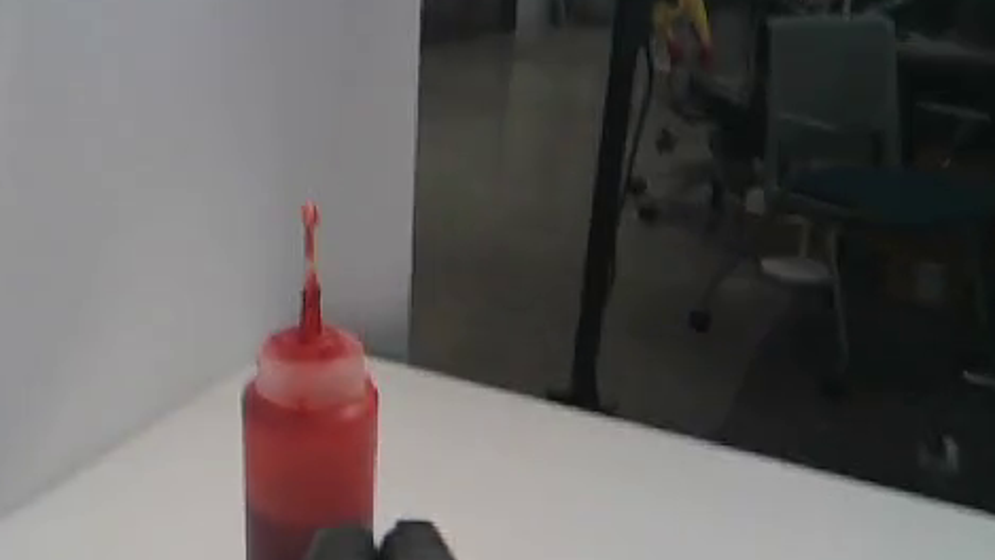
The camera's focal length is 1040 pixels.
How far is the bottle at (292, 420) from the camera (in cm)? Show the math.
Real span ~ 6.8 cm
Opposite edges: (242, 420), (378, 420)
Span in pixels = 378 - 242 = 136 px
Distance = focal length * real span / span in pixels = 1040 * 6.8 / 136 = 52.0 cm
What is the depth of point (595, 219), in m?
1.50
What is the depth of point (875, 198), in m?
2.68
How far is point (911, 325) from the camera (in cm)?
312.1
